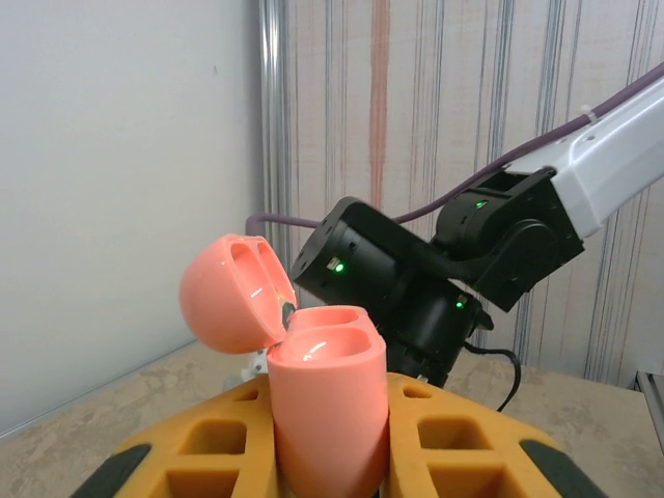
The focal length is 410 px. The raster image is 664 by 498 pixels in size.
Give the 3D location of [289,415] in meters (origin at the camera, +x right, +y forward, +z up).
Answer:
(-0.006, 0.065, -0.027)

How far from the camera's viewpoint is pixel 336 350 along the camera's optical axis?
73 mm

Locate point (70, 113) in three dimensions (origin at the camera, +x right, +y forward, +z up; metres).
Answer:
(-0.390, 0.606, 0.201)

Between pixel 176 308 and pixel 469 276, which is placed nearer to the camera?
pixel 469 276

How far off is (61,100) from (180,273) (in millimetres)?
369

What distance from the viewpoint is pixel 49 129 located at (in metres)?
0.584

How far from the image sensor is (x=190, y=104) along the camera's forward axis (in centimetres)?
79.4

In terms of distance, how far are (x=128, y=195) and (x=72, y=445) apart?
0.399m

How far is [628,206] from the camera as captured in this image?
626 mm

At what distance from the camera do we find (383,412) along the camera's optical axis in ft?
0.224

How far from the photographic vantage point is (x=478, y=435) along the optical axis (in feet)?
0.217

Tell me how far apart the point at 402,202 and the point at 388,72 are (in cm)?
25.6

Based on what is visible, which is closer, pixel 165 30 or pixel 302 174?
pixel 165 30

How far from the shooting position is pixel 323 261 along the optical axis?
0.239 metres

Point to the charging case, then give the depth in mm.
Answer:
[330, 410], 63 mm

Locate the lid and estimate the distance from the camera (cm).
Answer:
(229, 294), 7.0 cm

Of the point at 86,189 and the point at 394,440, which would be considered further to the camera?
the point at 86,189

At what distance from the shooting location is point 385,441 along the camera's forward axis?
0.069m

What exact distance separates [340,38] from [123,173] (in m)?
0.499
